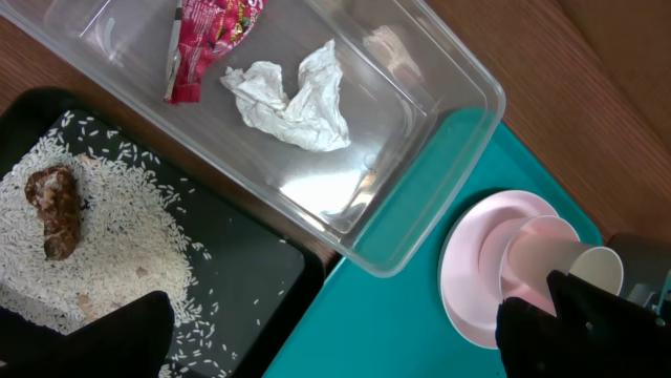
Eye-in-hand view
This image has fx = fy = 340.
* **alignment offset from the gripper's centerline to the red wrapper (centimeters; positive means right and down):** -10.0, -7.3
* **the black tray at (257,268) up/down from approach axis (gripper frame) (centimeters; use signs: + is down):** 14.0
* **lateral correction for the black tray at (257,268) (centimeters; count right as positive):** -7.7
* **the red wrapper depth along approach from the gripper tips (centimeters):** 23.9
